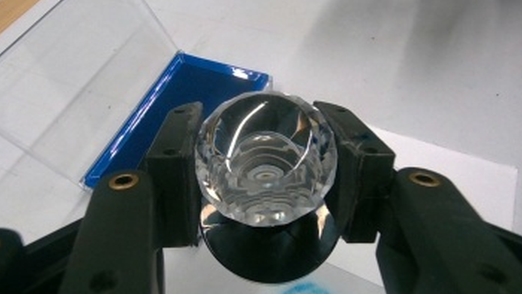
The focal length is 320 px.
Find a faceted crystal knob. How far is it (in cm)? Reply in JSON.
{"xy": [264, 142], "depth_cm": 9.8}
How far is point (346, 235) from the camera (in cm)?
9.0
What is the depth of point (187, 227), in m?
0.087
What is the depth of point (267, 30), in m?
0.301
